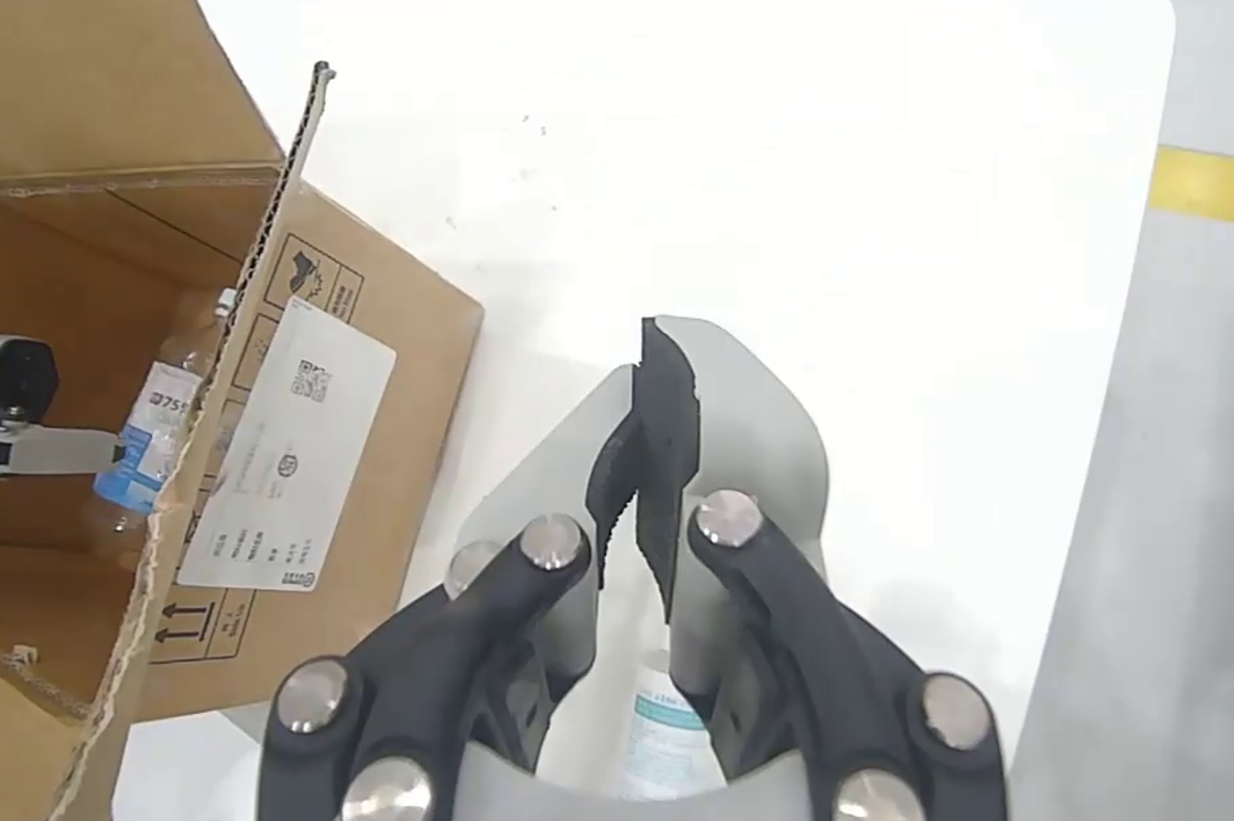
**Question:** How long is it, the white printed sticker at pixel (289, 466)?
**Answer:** 125 mm

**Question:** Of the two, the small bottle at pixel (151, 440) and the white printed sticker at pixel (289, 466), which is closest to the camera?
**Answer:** the white printed sticker

